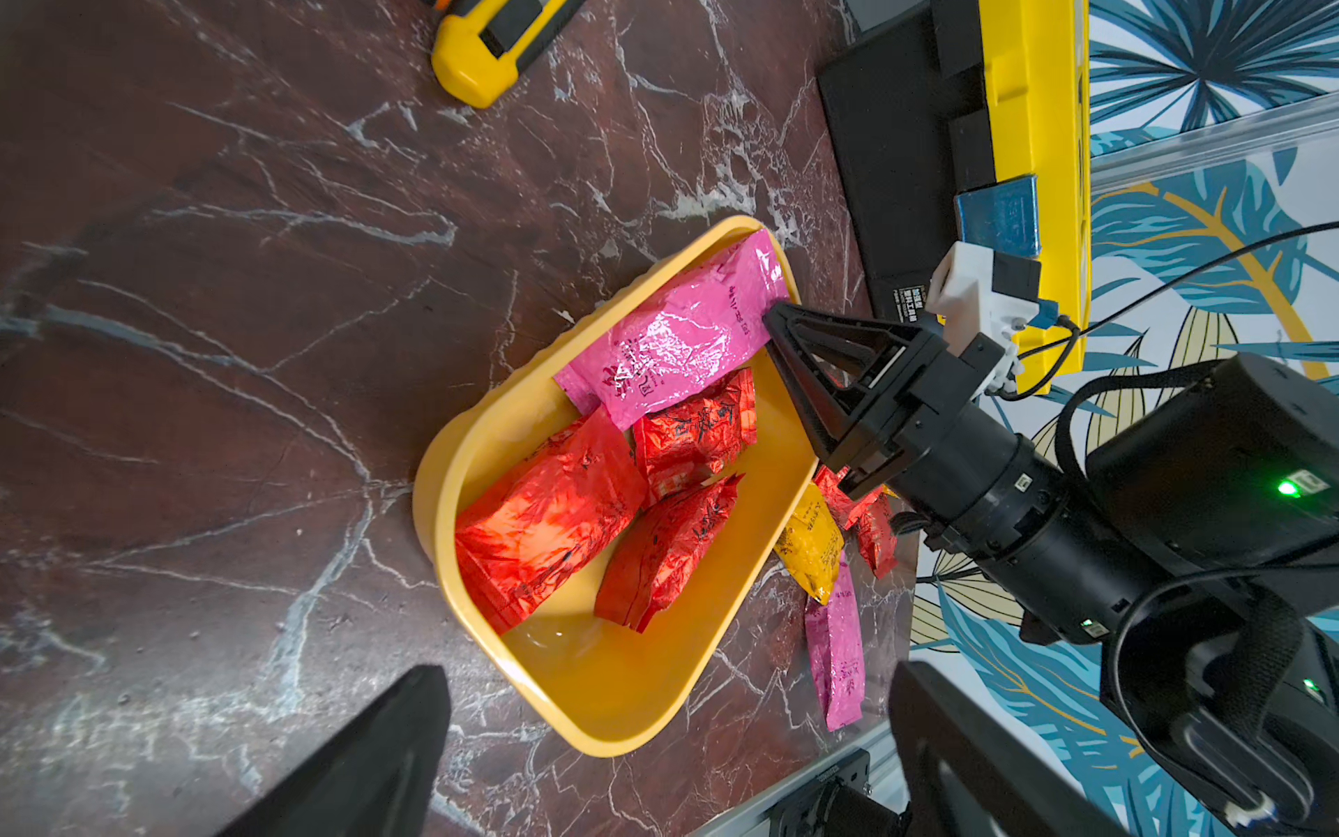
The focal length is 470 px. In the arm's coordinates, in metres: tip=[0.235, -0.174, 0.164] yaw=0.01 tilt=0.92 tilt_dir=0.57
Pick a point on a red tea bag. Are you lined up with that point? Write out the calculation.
Red tea bag: at (565, 501)
Where the gripper would land if lowered vertically: (401, 538)
Offset right in the image ≈ 0.059 m
Offset up in the image ≈ 0.010 m
Image right, in the arm's axes = (cos(yaw), sin(yaw)) = (cos(0.01), sin(0.01)) = (1.000, 0.010)
Image up, in the arm's axes = (-sin(yaw), cos(yaw)) = (-0.010, 1.000)
Move = offset right × image right + offset up × image up = 0.059 × (1.000, 0.010) + 0.010 × (-0.010, 1.000) = (0.059, 0.011) m
Target = tip + move = (0.235, -0.174) + (0.059, 0.011) = (0.294, -0.163) m
Length of the move = √(0.059² + 0.011²) = 0.060 m
Lined up (within 0.02 m)? 0.060 ≥ 0.02, so no
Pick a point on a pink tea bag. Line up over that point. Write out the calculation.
Pink tea bag: at (694, 329)
Where the gripper would land if lowered vertically: (401, 538)
Offset right in the image ≈ 0.128 m
Offset up in the image ≈ 0.089 m
Image right, in the arm's axes = (cos(yaw), sin(yaw)) = (cos(0.01), sin(0.01)) = (1.000, 0.010)
Image up, in the arm's axes = (-sin(yaw), cos(yaw)) = (-0.010, 1.000)
Move = offset right × image right + offset up × image up = 0.128 × (1.000, 0.010) + 0.089 × (-0.010, 1.000) = (0.127, 0.090) m
Target = tip + move = (0.235, -0.174) + (0.127, 0.090) = (0.362, -0.084) m
Length of the move = √(0.127² + 0.090²) = 0.156 m
Lined up before the move (within 0.02 m)? 0.156 ≥ 0.02, so no
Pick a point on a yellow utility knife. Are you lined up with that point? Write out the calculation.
Yellow utility knife: at (495, 36)
Where the gripper would land if lowered vertically: (401, 538)
Offset right in the image ≈ 0.034 m
Offset up in the image ≈ 0.200 m
Image right, in the arm's axes = (cos(yaw), sin(yaw)) = (cos(0.01), sin(0.01)) = (1.000, 0.010)
Image up, in the arm's axes = (-sin(yaw), cos(yaw)) = (-0.010, 1.000)
Move = offset right × image right + offset up × image up = 0.034 × (1.000, 0.010) + 0.200 × (-0.010, 1.000) = (0.032, 0.200) m
Target = tip + move = (0.235, -0.174) + (0.032, 0.200) = (0.267, 0.026) m
Length of the move = √(0.032² + 0.200²) = 0.203 m
Lined up (within 0.02 m)? 0.203 ≥ 0.02, so no
